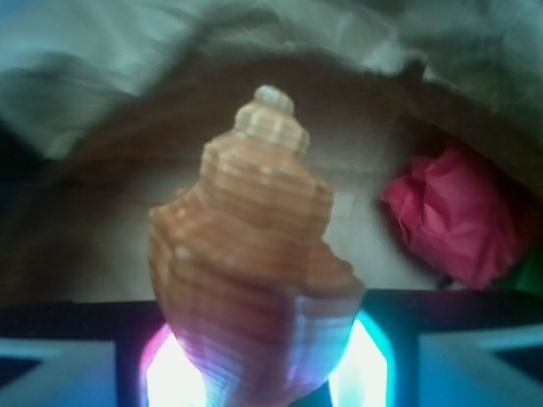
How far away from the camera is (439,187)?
119mm

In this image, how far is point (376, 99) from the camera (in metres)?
0.140

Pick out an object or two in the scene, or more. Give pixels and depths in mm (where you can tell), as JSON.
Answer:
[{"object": "shell", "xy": [247, 290]}, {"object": "crinkled brown paper wall", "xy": [365, 36], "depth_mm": 80}]

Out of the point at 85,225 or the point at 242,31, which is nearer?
the point at 242,31

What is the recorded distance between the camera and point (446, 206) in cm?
12.0

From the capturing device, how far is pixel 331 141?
15.1cm

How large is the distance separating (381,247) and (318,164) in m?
0.050

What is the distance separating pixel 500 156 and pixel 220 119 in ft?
0.352

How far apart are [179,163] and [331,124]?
0.074 meters

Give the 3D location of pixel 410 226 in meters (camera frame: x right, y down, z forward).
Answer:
(0.055, 0.009, 0.130)

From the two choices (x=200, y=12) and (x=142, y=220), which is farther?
(x=142, y=220)

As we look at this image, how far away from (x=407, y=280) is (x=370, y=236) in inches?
1.07

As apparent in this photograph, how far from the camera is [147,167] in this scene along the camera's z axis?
156mm

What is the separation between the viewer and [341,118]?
0.145 meters

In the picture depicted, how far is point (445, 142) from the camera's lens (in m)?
0.124

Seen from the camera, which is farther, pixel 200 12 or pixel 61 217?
pixel 61 217

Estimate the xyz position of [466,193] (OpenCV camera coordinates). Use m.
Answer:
(0.070, -0.004, 0.117)

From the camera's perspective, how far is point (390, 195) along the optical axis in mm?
139
